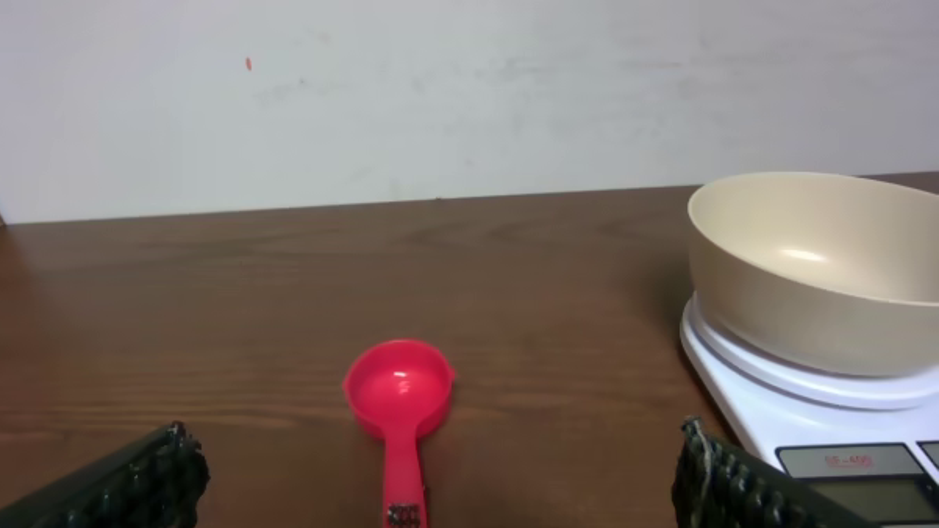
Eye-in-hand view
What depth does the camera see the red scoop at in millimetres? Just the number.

333

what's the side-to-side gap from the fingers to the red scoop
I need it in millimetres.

left 28

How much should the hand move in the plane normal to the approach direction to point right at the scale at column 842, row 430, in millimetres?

right 212, down 115

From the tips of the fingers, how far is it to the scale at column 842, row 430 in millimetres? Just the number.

276

